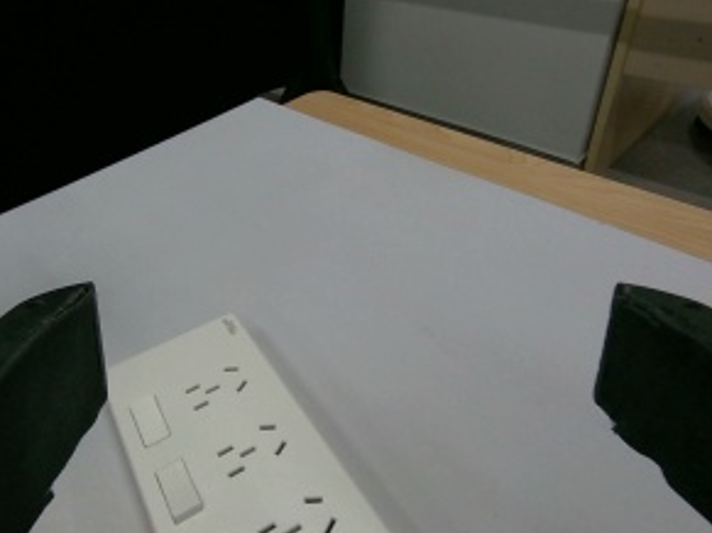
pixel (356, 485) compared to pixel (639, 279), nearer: pixel (356, 485)
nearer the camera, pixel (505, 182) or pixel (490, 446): pixel (490, 446)
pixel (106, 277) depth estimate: 0.386 metres
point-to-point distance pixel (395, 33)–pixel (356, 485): 1.615 metres
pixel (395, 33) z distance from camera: 1.631 metres
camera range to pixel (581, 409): 0.293 metres
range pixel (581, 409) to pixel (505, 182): 0.256 metres
